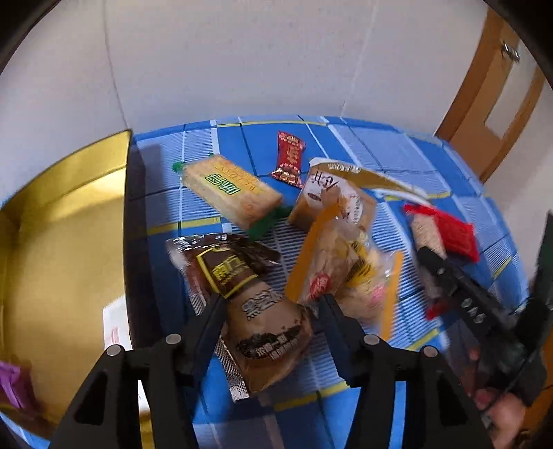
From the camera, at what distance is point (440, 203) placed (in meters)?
0.24

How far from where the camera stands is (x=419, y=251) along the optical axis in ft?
0.55

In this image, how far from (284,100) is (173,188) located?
248 mm

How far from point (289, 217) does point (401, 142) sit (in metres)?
0.29

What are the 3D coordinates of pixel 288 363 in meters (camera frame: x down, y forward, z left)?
(0.068, 0.103, -0.009)

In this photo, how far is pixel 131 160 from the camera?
0.15 meters

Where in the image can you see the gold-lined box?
(69, 242)

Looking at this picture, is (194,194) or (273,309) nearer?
(273,309)

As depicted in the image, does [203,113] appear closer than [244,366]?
No

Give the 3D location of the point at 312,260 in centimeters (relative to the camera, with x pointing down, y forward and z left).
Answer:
(1.3, 13.5, -2.6)

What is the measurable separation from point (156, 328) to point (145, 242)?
0.07 meters

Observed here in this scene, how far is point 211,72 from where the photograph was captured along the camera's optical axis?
22.8 centimetres

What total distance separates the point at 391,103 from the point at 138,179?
0.49 metres

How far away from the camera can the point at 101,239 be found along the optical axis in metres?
0.15

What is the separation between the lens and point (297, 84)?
0.920 ft

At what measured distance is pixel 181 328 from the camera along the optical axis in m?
0.13

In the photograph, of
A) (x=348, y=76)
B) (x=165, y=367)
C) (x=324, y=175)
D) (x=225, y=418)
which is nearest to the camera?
(x=165, y=367)

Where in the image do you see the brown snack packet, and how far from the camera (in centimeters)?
(256, 311), 11.0 centimeters

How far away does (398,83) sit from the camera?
29.2 centimetres
